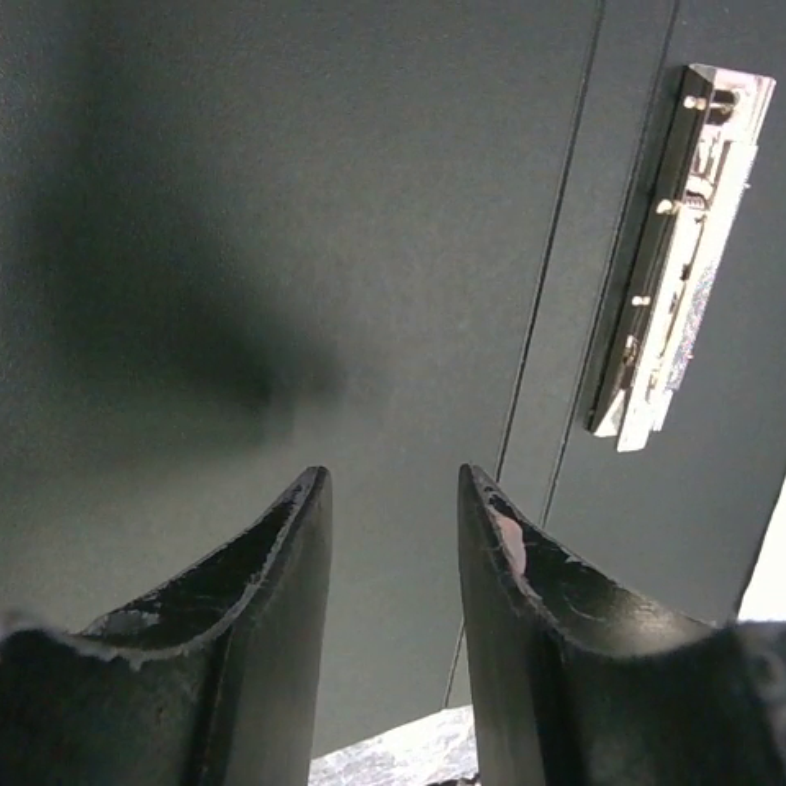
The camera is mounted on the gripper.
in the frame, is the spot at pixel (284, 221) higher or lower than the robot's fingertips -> higher
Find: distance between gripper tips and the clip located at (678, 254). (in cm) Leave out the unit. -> 9.7
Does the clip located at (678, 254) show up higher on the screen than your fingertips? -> yes
